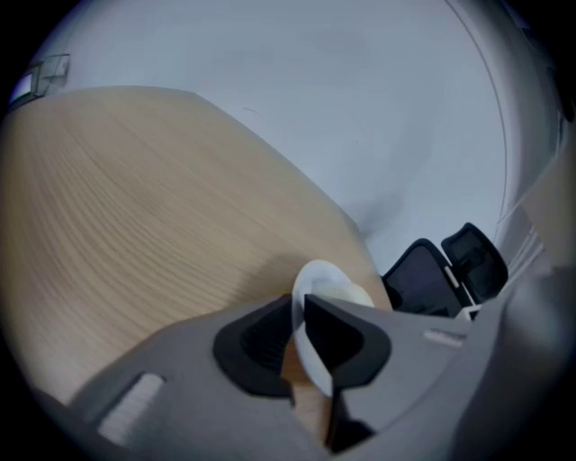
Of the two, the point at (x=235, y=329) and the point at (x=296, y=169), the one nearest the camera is the point at (x=235, y=329).
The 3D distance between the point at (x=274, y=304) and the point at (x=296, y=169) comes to 44.1 cm.
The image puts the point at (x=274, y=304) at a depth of 8.6 cm.
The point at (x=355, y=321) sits 6.1 cm from the camera.
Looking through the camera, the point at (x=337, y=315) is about 7.0 cm away.
